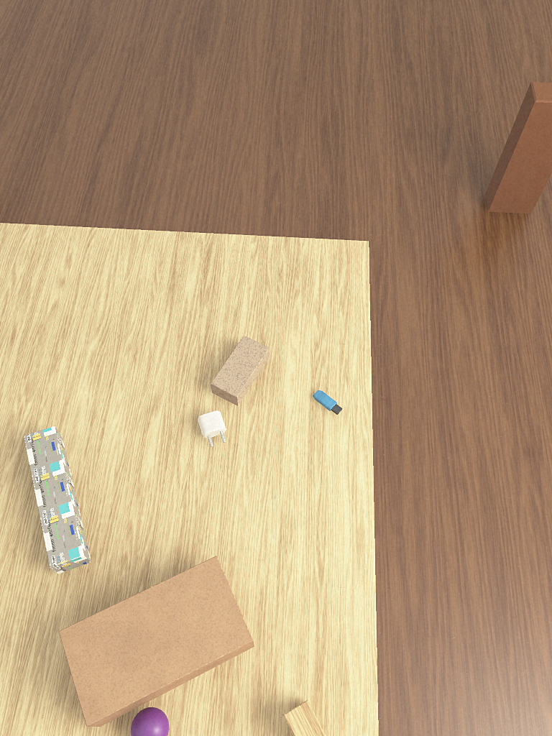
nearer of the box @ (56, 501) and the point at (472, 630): The box @ (56, 501).
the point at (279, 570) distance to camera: 84 centimeters.
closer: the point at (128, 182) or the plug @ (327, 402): The plug @ (327, 402).
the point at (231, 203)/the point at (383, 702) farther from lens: The point at (231, 203).
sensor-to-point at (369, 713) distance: 76 centimeters.
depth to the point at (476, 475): 163 centimeters.
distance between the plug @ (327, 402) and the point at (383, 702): 81 centimeters.
